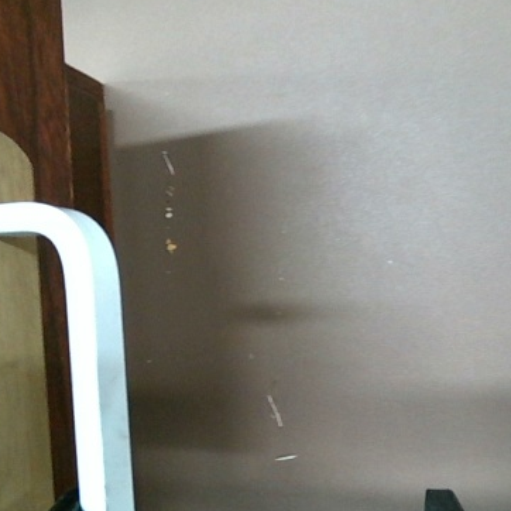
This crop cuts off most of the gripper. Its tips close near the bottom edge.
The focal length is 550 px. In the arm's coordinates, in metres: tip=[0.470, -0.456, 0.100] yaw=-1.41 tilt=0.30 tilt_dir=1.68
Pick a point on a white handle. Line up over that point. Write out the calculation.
White handle: at (83, 246)
Spot straight below the gripper: (345, 404)
Error right in the picture ≈ -0.032 m
Error up in the picture ≈ 0.077 m
Picture right, in the arm's axes = (cos(yaw), sin(yaw)) = (cos(-1.41), sin(-1.41)) = (0.160, -0.987)
Picture up, in the arm's axes = (-sin(yaw), cos(yaw)) = (0.987, 0.160)
Move = error right · picture right + error up · picture up = -0.032 · (0.160, -0.987) + 0.077 · (0.987, 0.160) = (0.071, 0.044) m
Target = tip + move = (0.470, -0.456) + (0.071, 0.044) = (0.541, -0.412) m
Length of the move = √(0.071² + 0.044²) = 0.084 m
Lined up to begin with (within 0.02 m)? 0.084 ≥ 0.02, so no
